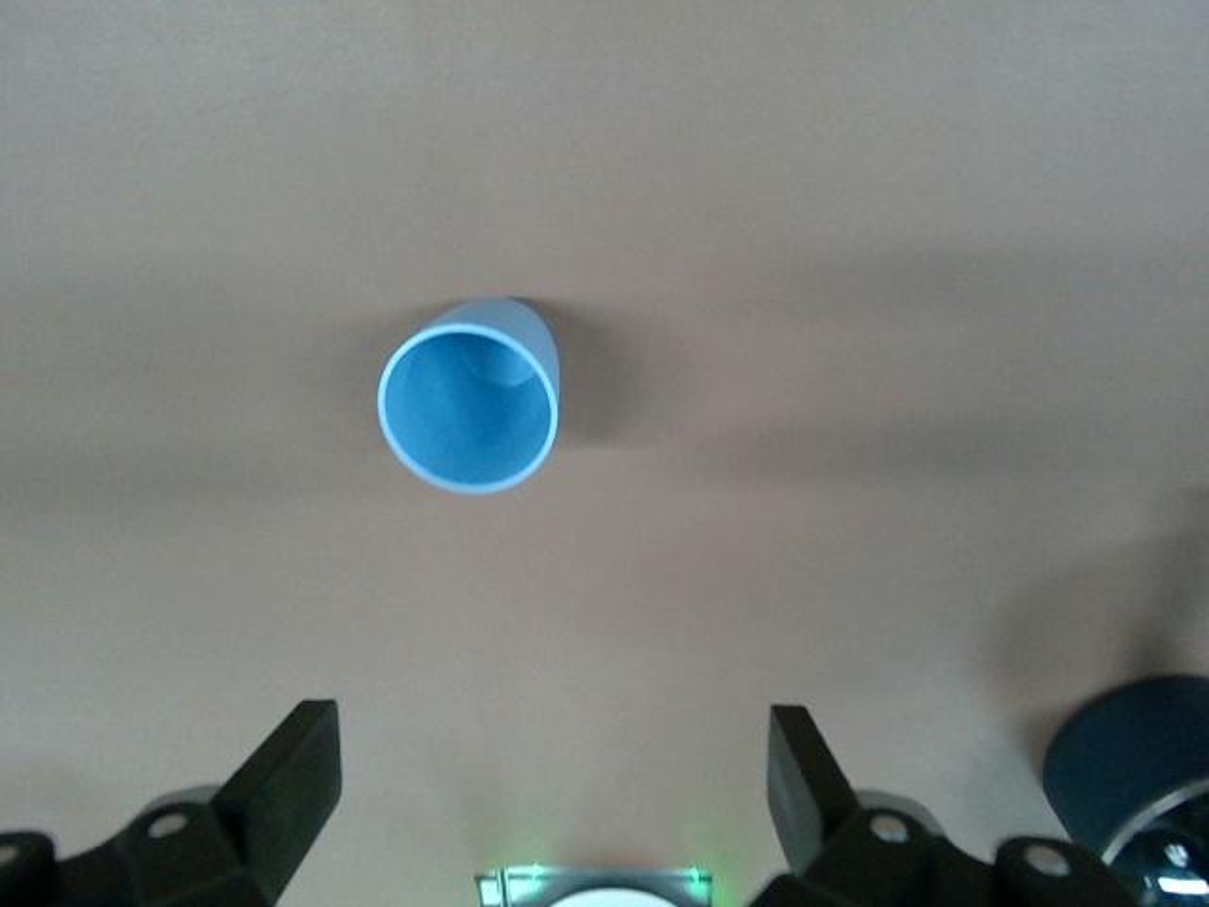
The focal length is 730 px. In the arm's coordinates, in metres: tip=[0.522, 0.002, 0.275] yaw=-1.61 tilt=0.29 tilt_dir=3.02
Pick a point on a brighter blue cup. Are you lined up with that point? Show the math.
Brighter blue cup: at (467, 392)
Going straight down, the gripper lands at: (597, 369)
Offset right in the picture ≈ -0.072 m
Offset up in the picture ≈ -0.009 m
Picture right, in the arm's axes = (cos(yaw), sin(yaw)) = (cos(-1.61), sin(-1.61)) = (-0.039, -0.999)
Picture up, in the arm's axes = (-sin(yaw), cos(yaw)) = (0.999, -0.039)
Move = offset right × picture right + offset up × picture up = -0.072 × (-0.039, -0.999) + (-0.009) × (0.999, -0.039) = (-0.006, 0.072) m
Goal = tip + move = (0.522, 0.002) + (-0.006, 0.072) = (0.516, 0.074) m
Length of the move = √((-0.006)² + 0.072²) = 0.072 m
Lined up (within 0.02 m)? 0.072 ≥ 0.02, so no
